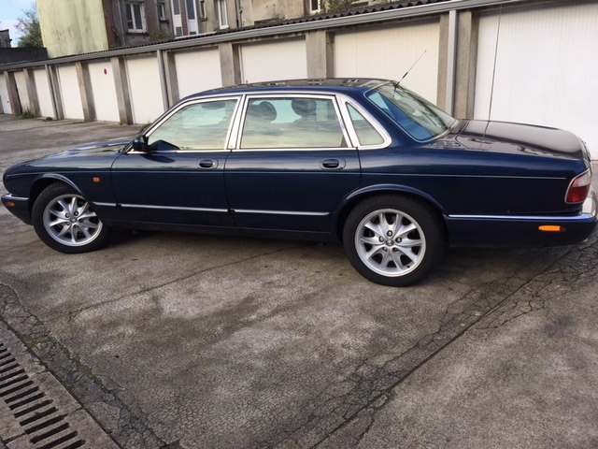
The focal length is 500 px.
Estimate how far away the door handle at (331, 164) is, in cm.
321.6
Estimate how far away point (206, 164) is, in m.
3.558
